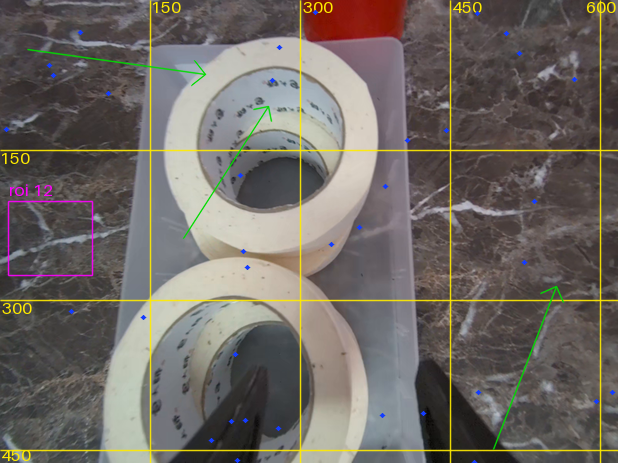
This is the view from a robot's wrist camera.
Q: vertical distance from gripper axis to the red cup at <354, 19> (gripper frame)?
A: Up: 13.4 cm
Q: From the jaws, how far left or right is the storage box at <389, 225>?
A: Right: 4.1 cm
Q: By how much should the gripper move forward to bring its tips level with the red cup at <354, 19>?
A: 17.9 cm
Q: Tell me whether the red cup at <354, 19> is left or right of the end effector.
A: Right
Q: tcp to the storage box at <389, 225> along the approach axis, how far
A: 12.7 cm
